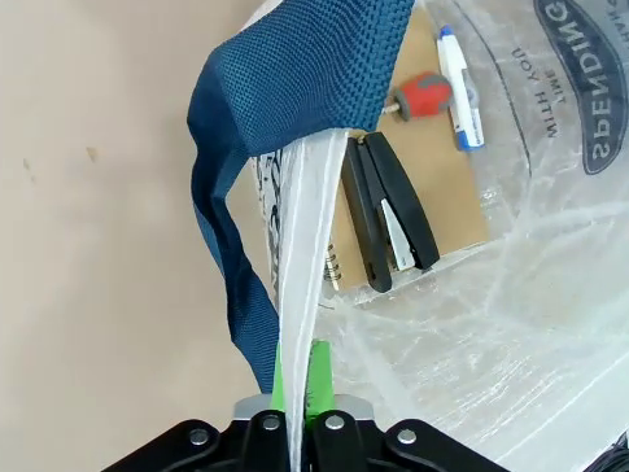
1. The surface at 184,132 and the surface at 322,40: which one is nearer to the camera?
the surface at 322,40
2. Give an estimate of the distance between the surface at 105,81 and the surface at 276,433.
35.5 centimetres
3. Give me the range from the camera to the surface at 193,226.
38.6 centimetres
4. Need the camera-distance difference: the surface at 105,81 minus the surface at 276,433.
25.8 centimetres
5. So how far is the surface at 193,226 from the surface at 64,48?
19.7 centimetres
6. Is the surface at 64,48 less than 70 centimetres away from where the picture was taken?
yes
